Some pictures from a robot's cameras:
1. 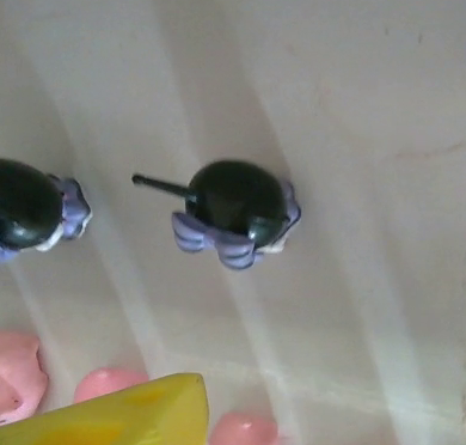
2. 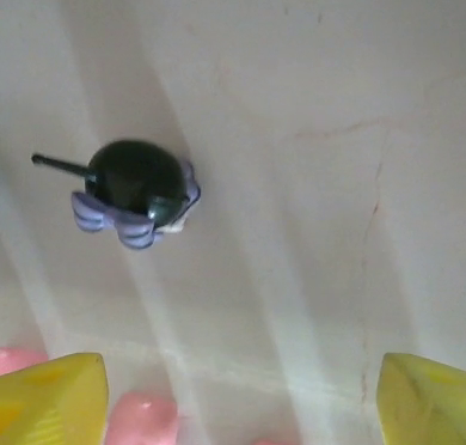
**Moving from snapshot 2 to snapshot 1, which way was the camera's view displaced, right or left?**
left

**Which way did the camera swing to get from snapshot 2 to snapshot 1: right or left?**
left

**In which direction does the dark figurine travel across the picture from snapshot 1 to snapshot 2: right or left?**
left

